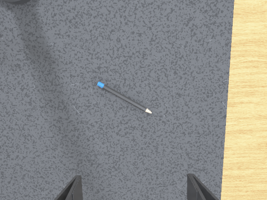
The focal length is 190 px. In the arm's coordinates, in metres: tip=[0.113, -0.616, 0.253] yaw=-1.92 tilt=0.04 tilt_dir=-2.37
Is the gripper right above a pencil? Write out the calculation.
Pencil: pixel (123, 97)
Spot straight below the gripper: (127, 101)
Gap right in the picture: about -0.008 m
Gap up in the picture: about 0.009 m
Picture right, in the arm's axes = (cos(yaw), sin(yaw)) = (cos(-1.92), sin(-1.92)) = (-0.342, -0.940)
Picture up, in the arm's axes = (-sin(yaw), cos(yaw)) = (0.940, -0.342)
Move = gap right * picture right + gap up * picture up = -0.008 * (-0.342, -0.940) + 0.009 * (0.940, -0.342) = (0.011, 0.004) m
Target = tip + move = (0.113, -0.616) + (0.011, 0.004) = (0.124, -0.612) m
Length of the move = sqrt(0.011^2 + 0.004^2) = 0.012 m
Lined up (within 0.02 m)? 0.012 < 0.02, so yes
